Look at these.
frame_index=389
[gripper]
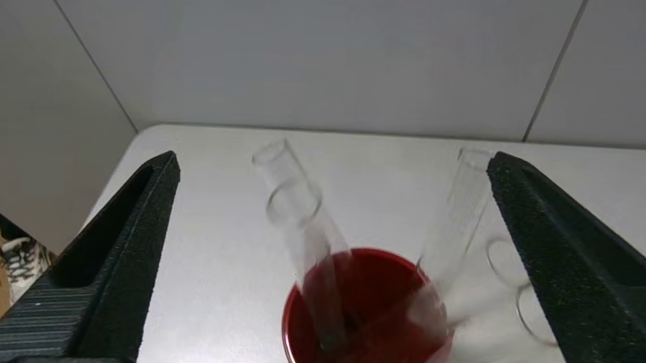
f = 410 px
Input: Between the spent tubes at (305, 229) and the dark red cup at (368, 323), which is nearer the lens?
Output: The dark red cup
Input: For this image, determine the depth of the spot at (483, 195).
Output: 35.3 cm
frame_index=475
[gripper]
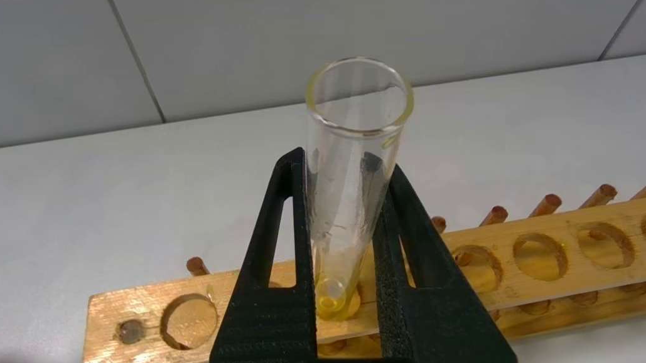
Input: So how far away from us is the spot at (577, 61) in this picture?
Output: 39.3 cm
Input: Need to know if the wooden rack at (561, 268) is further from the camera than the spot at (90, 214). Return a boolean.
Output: False
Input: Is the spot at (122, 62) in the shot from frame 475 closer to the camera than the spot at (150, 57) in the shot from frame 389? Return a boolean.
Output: True
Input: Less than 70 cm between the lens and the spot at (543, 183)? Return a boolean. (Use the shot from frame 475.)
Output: True
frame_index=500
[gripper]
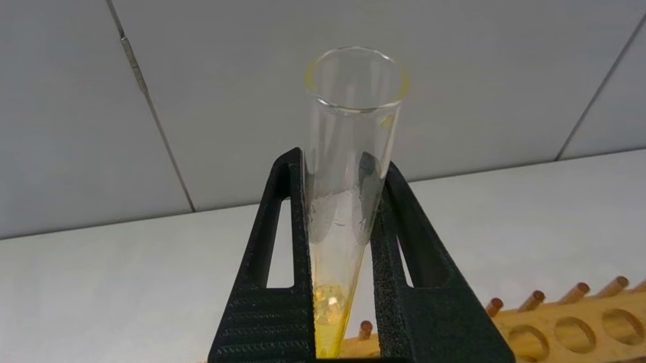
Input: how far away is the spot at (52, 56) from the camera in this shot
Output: 26.8 cm
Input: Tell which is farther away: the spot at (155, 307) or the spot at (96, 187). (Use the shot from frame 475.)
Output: The spot at (96, 187)
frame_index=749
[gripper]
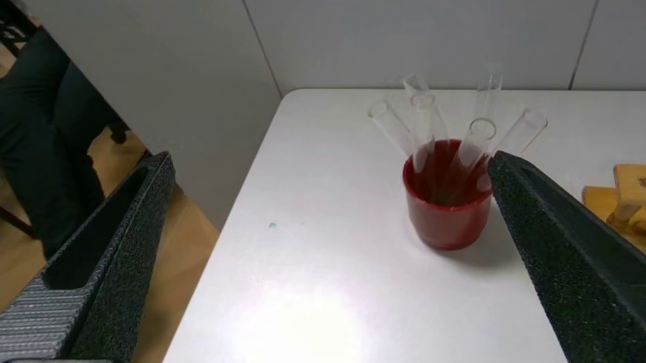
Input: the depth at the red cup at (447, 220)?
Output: 36.9 cm
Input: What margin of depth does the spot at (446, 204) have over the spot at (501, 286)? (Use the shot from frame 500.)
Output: 6.1 cm
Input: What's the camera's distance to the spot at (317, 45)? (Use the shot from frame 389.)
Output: 33.3 cm
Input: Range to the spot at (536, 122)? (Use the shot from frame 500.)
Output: 41.6 cm
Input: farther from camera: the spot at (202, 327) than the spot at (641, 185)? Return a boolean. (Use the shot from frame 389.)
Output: False
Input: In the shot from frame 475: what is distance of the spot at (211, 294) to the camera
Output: 16.5 cm
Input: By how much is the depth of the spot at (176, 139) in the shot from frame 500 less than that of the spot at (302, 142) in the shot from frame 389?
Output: 6.3 cm
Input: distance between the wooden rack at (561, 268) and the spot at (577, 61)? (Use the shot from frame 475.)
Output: 29.2 cm
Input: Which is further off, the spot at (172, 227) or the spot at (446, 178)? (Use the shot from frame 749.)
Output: The spot at (172, 227)
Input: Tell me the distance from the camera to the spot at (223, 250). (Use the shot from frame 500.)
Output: 39.3 cm
